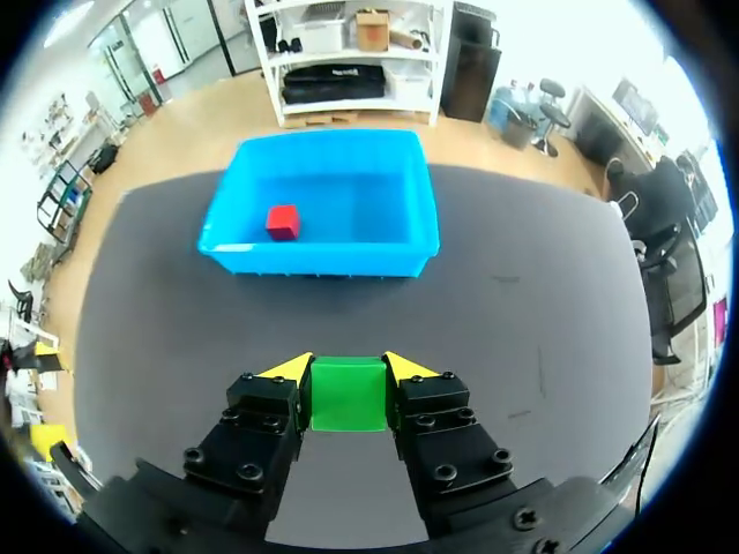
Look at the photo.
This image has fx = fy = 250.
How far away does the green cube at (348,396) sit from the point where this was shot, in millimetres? 95 millimetres
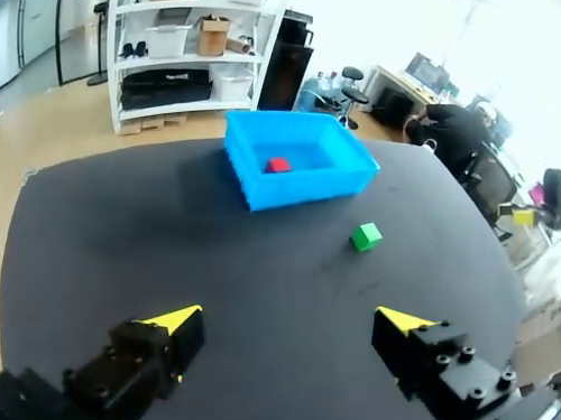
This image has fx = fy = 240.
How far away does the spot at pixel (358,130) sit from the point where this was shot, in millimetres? 2317 millimetres
